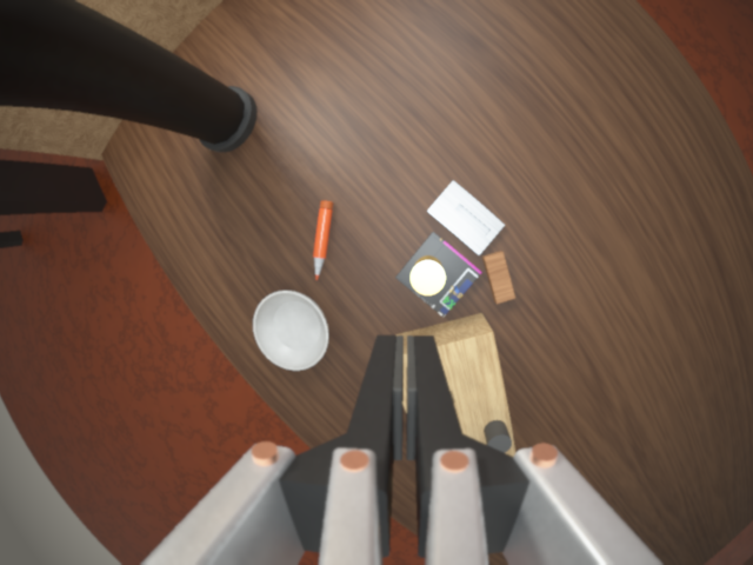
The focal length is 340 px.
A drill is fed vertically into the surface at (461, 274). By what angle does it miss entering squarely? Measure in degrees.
0
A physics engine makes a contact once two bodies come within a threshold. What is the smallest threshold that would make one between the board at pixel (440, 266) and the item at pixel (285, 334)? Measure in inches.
4
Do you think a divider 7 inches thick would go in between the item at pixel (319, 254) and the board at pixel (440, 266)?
no
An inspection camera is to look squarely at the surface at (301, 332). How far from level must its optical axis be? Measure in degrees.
90
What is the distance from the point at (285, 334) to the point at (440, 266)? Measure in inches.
9
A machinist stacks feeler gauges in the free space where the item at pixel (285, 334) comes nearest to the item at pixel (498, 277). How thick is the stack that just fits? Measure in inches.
7
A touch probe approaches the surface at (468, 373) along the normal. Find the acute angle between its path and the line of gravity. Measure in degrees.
0
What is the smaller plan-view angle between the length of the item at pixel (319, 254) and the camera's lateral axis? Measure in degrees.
82
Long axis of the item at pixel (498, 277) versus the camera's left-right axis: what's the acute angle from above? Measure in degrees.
72
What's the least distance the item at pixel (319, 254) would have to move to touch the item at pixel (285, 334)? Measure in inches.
1
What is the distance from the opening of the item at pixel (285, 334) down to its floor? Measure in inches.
1
